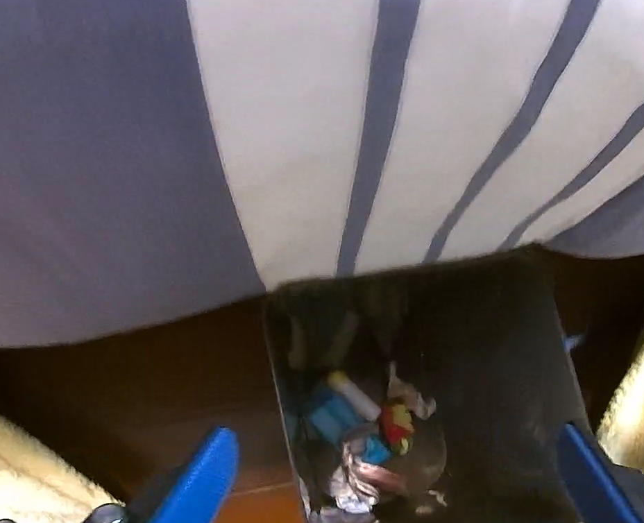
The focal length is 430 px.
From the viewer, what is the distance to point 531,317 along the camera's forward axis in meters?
0.26

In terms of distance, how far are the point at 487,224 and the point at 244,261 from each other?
0.13 meters

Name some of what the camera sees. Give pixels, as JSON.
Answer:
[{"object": "dark bin", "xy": [502, 391]}]

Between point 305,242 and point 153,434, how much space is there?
30.5 centimetres

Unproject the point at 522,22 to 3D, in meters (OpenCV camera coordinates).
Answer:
(0.050, -0.067, 0.094)

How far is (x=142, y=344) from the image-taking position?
1.317ft

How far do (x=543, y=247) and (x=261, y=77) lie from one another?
246 millimetres

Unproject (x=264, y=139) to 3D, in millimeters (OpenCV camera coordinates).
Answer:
(-18, -37, 125)

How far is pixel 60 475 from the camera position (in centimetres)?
27.8

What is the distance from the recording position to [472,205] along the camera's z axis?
191mm

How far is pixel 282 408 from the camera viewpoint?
22.6 cm

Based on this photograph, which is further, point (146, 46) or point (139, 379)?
point (139, 379)

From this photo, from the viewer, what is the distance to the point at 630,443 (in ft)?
0.92

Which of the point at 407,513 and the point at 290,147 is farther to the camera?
the point at 407,513

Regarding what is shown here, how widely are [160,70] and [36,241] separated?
0.09 m

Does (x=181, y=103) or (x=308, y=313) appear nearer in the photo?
(x=181, y=103)

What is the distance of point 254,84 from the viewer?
105mm

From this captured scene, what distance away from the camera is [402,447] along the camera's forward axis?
0.41 m
